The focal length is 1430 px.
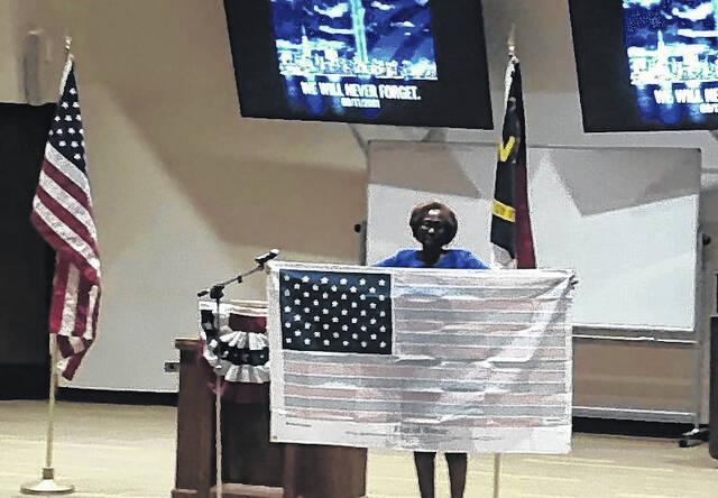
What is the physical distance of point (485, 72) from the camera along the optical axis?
31.7ft

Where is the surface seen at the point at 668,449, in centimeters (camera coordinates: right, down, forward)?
(210, 136, 970)

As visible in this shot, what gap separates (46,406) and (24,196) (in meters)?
1.70

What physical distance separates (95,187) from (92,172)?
0.13 metres

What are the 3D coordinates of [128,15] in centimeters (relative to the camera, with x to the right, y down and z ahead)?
(-182, -185, 1129)

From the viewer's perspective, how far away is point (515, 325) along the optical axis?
562cm

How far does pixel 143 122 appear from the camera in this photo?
37.3 feet

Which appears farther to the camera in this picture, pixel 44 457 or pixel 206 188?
pixel 206 188

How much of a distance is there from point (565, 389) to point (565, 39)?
5.24 meters

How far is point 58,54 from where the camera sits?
11.5 meters

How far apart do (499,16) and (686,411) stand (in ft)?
10.3

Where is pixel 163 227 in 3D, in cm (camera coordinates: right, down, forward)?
(-156, -17, 1136)

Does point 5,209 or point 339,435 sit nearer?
point 339,435

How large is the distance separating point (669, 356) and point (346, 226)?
2.59 metres

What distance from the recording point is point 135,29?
11289 millimetres

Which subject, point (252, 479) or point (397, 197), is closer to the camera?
point (252, 479)

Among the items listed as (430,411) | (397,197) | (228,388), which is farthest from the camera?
(397,197)

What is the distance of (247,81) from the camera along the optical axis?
1027cm

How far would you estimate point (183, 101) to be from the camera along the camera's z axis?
11266mm

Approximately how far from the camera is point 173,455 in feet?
28.9

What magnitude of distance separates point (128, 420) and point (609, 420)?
11.6 feet

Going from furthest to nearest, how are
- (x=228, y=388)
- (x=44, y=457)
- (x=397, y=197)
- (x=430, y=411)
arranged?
(x=397, y=197)
(x=44, y=457)
(x=228, y=388)
(x=430, y=411)

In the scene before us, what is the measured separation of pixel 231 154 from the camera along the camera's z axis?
11.2 metres
